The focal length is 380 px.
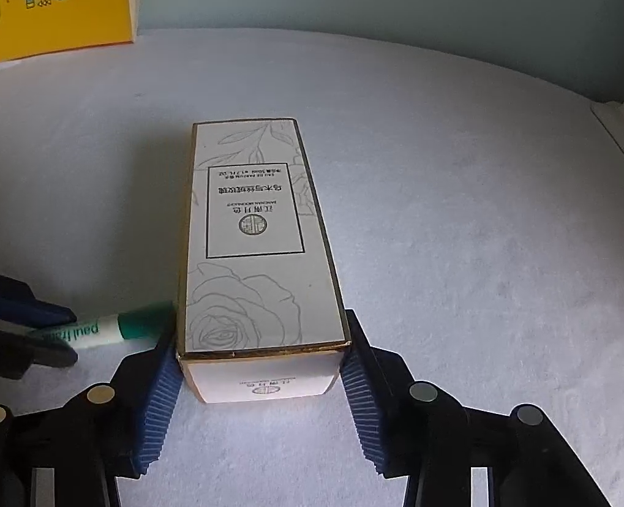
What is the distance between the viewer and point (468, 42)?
0.338 meters

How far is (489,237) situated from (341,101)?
0.145 meters

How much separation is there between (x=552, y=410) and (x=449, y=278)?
3.43 inches

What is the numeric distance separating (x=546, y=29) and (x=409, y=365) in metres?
0.399

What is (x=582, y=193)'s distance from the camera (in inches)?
9.12

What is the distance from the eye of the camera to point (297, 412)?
5.37 inches

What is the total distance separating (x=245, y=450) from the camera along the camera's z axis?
0.411 feet

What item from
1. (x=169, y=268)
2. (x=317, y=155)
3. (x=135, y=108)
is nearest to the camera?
(x=169, y=268)

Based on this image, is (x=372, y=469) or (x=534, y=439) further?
(x=372, y=469)

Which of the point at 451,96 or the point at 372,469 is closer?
the point at 372,469

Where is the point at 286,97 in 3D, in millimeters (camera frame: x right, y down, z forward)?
(-17, -116, 261)

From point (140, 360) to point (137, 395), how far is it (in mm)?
15

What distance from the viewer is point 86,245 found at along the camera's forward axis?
170 mm

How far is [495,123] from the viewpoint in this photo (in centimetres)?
27.0

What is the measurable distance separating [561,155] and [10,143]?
450 mm

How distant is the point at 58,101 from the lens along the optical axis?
0.815 ft

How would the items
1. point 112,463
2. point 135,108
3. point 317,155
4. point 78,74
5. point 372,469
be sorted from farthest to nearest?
1. point 78,74
2. point 135,108
3. point 317,155
4. point 372,469
5. point 112,463

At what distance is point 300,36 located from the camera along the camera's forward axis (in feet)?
1.095

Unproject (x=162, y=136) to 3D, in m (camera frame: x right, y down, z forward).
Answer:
(-0.097, -0.077, 0.225)

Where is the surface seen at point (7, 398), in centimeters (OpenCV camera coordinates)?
(-13.2, 6.9, 11.7)

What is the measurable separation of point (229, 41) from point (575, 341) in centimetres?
37.3

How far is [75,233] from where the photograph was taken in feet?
0.568

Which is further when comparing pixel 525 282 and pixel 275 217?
pixel 525 282
